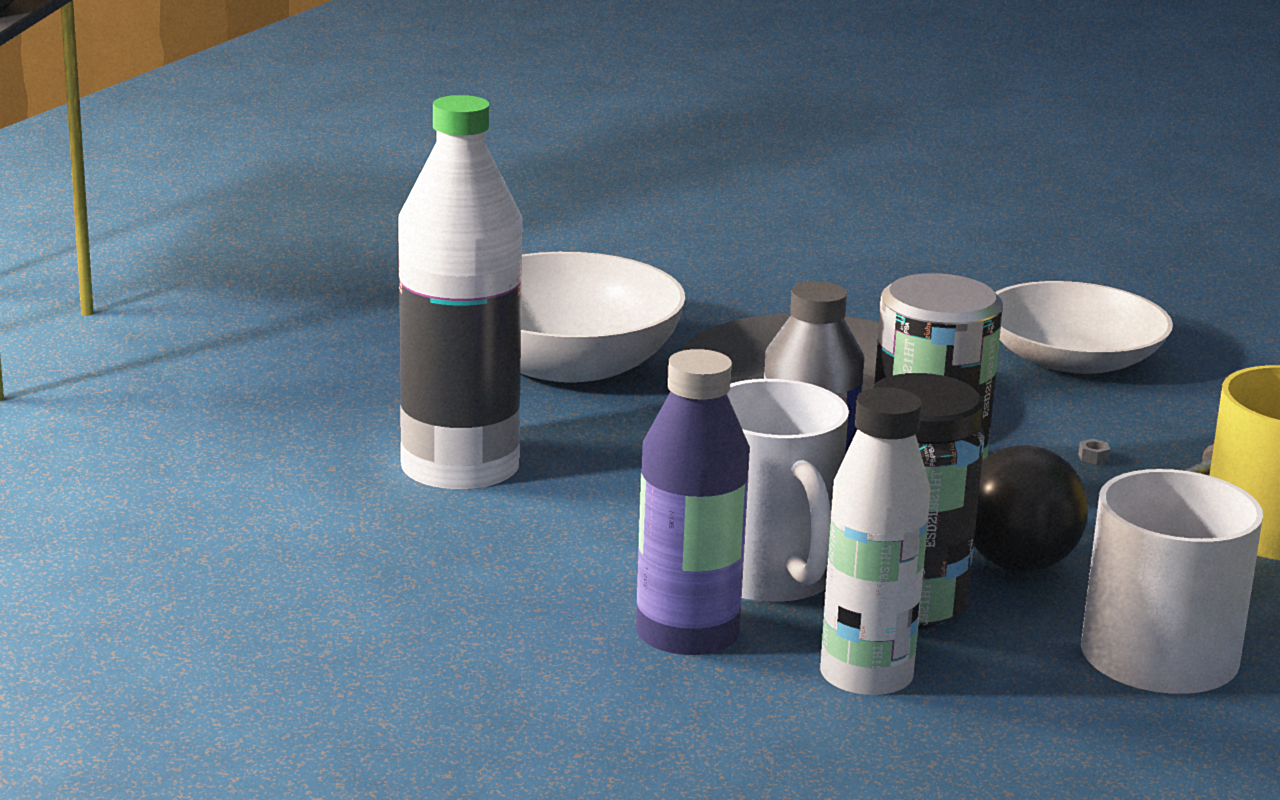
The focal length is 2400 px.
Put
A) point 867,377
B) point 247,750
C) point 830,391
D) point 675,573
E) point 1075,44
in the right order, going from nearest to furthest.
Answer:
point 247,750 → point 675,573 → point 830,391 → point 867,377 → point 1075,44

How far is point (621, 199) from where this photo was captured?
5.871 ft

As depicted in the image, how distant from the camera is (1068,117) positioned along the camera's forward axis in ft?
6.608

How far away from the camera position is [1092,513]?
1.337m

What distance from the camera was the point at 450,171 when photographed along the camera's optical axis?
1.280m

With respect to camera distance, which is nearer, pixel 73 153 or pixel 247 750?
pixel 247 750

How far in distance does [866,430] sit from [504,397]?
0.937ft

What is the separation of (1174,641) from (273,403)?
1.859 feet

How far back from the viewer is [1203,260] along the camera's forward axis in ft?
5.614

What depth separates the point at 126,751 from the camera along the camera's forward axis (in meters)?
1.085

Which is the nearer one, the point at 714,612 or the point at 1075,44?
the point at 714,612

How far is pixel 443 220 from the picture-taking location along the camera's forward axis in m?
1.279

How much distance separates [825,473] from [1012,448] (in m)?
0.112

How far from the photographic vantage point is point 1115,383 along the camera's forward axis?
1505 millimetres

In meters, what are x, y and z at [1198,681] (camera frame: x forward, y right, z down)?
(1.161, 0.270, 0.136)

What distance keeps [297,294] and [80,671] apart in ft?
1.616

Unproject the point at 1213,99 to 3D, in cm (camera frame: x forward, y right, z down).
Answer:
(207.6, 49.7, -26.0)
